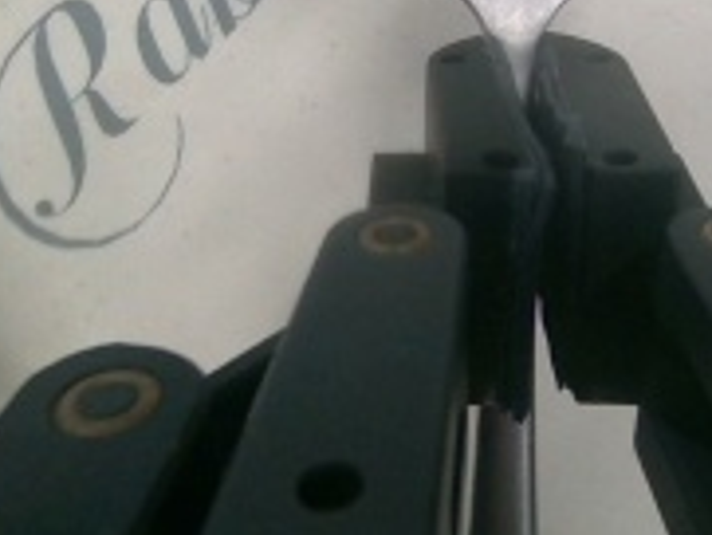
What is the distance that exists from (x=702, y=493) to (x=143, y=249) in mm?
91

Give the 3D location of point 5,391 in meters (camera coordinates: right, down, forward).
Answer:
(-0.052, 0.018, 0.136)

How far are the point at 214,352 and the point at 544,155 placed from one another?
6.7cm

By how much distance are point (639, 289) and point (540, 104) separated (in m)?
0.028

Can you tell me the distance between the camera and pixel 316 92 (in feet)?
0.442

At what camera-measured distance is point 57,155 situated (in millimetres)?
134

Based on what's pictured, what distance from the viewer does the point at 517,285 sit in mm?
89

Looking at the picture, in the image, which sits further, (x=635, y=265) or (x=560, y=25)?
(x=560, y=25)

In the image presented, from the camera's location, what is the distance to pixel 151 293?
0.137m

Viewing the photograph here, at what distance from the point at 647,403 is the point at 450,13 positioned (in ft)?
0.243

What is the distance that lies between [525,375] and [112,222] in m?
0.072

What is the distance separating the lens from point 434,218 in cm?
8.3

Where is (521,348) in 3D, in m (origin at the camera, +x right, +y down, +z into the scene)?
(0.018, 0.009, 0.091)

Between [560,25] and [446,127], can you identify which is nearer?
[446,127]

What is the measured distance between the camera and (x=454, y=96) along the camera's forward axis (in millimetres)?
100

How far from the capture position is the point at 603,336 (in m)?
0.087

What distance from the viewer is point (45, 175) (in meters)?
0.134

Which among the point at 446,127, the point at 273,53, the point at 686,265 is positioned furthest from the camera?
the point at 273,53

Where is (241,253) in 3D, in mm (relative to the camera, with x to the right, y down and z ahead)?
(-17, -2, 137)

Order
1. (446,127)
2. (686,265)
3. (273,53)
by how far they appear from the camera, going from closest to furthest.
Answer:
(686,265) → (446,127) → (273,53)

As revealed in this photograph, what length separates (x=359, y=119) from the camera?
0.445 feet

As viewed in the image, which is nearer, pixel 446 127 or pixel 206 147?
pixel 446 127
